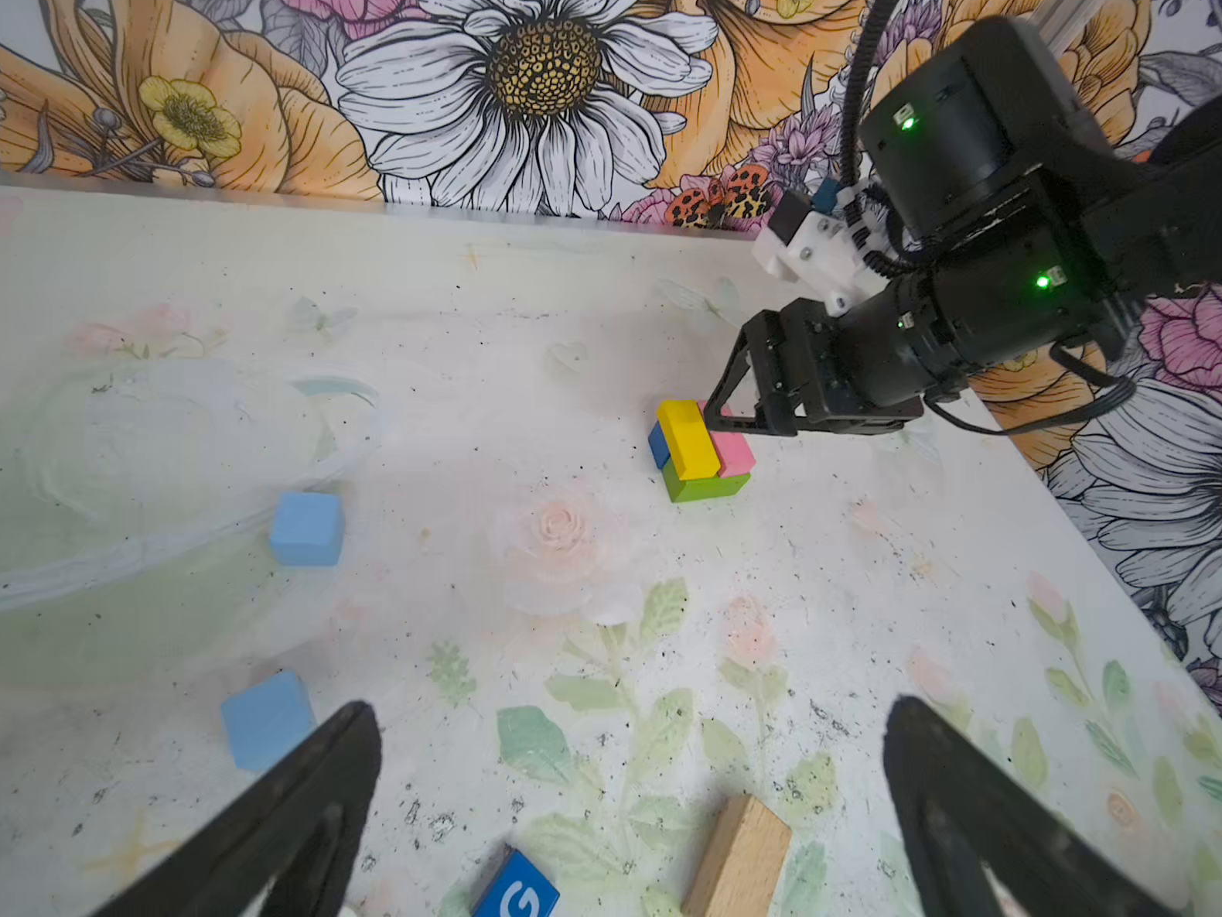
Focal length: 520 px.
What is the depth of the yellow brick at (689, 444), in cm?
39.3
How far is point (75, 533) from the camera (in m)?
0.28
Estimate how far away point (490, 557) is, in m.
0.34
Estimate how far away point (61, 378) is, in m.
0.32
